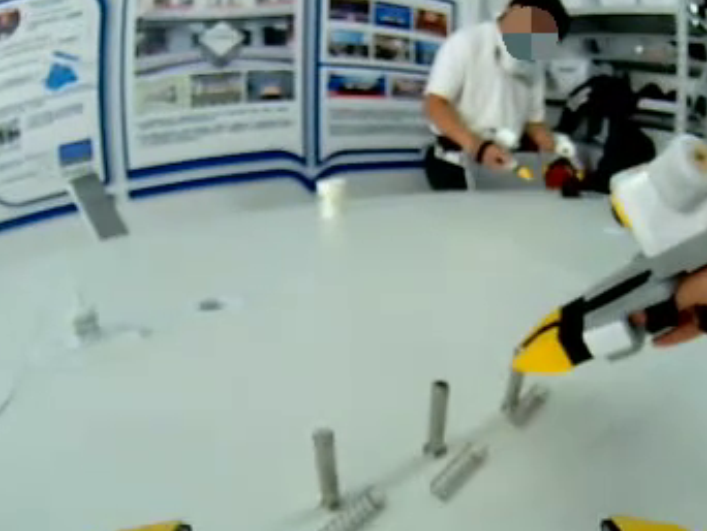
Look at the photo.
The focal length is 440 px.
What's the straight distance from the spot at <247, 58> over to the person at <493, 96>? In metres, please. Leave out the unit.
1.29
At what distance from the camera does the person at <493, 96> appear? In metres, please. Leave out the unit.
1.50
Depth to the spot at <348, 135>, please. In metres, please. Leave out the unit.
2.49
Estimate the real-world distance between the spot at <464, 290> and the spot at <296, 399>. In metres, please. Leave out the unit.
0.32
